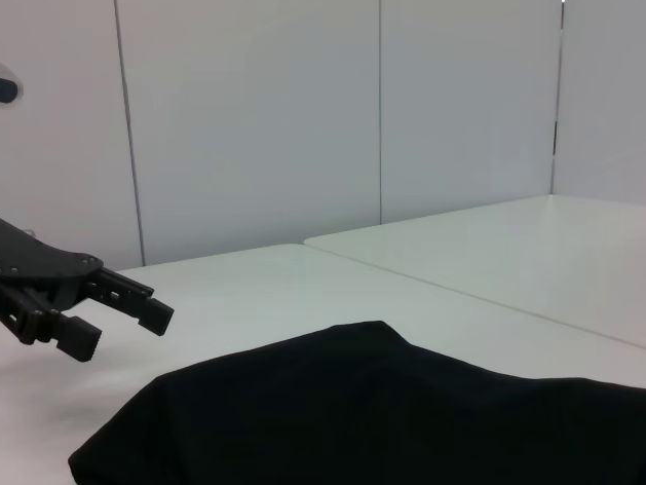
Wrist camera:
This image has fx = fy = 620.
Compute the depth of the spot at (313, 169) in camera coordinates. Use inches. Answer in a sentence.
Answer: From the lens, the spot at (313, 169) is about 36.9 in away.
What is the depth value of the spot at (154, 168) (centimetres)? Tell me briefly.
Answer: The spot at (154, 168) sits 81.3 cm from the camera.
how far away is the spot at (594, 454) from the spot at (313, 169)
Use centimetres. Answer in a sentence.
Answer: A straight line from the spot at (313, 169) to the spot at (594, 454) would be 66.2 cm long.
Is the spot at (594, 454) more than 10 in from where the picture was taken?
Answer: Yes
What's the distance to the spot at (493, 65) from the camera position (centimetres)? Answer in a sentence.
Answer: Along the camera's viewing axis, the spot at (493, 65) is 106.9 cm out.
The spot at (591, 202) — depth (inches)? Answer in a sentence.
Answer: The spot at (591, 202) appears at a camera distance of 44.5 in.
